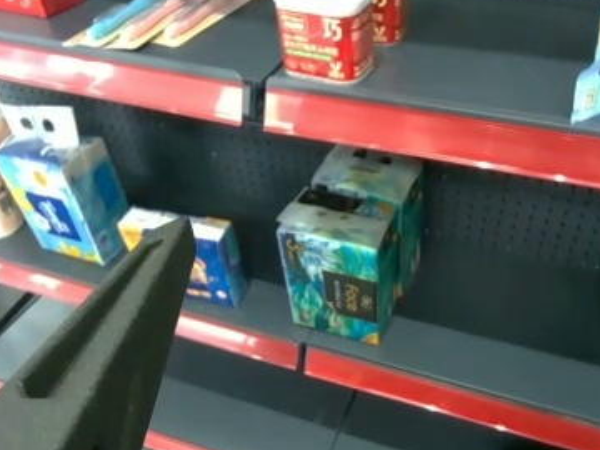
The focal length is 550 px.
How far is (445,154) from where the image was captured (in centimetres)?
46.4

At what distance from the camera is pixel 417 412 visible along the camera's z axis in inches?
39.63

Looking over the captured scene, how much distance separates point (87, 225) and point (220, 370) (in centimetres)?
41.7

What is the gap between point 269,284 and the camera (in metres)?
0.832

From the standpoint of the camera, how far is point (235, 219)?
0.938 metres

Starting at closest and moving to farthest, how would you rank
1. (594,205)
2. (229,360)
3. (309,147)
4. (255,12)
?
(255,12)
(594,205)
(309,147)
(229,360)

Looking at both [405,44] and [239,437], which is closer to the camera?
[405,44]

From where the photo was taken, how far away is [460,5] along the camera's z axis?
0.630 meters

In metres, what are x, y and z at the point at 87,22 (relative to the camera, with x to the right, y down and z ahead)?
(-0.226, -0.218, 0.638)

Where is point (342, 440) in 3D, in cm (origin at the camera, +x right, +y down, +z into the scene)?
(7.8, 39.0, 97.0)

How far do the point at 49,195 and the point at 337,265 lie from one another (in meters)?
0.431

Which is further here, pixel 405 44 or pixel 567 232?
pixel 567 232

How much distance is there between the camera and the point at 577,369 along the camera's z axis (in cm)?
68.1

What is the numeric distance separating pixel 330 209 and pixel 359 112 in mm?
210

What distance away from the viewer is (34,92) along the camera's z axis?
2.855ft

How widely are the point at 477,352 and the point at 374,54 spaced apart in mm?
415

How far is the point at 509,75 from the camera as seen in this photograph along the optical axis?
0.495 m
